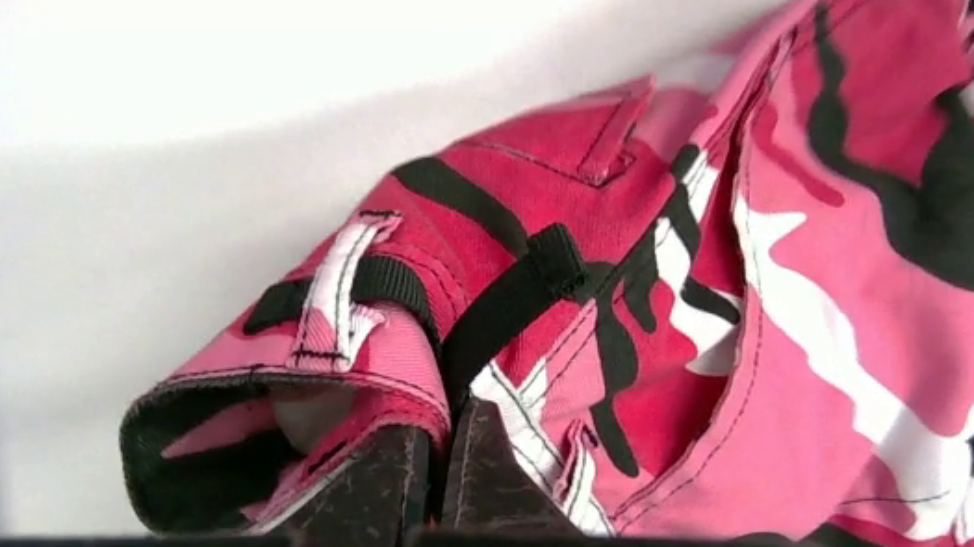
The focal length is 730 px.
### How far must the arm move sideways so the gripper is aligned with the fabric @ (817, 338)? A rough figure will do.
131 mm to the right.

### Is the fabric still farther away than 200 mm along the line the tool tip is pointing?
No.

